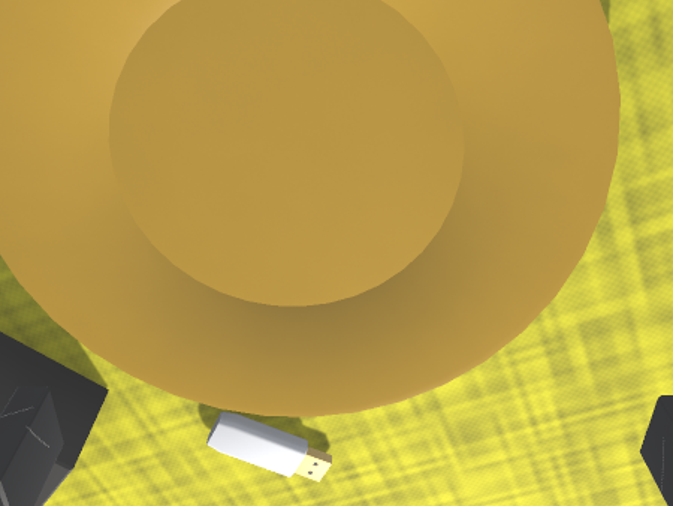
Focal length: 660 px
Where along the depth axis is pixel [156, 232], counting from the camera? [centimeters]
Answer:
21.4
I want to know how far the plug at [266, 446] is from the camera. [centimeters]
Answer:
25.7
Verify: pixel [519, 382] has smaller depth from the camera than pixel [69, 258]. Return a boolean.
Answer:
false
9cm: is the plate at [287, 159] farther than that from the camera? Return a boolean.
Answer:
true
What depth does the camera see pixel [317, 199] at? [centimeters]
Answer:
20.8
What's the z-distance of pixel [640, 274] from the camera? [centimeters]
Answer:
22.5
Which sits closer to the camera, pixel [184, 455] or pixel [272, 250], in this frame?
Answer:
pixel [272, 250]
